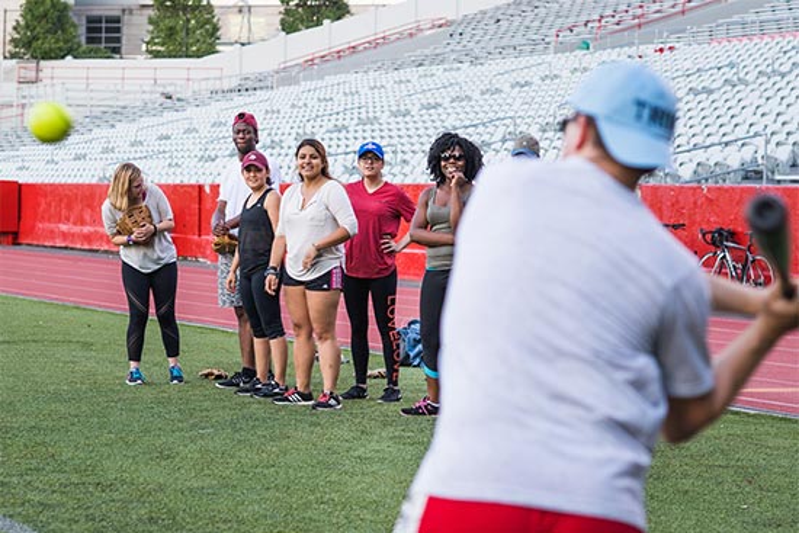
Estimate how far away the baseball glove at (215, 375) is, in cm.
1144.5
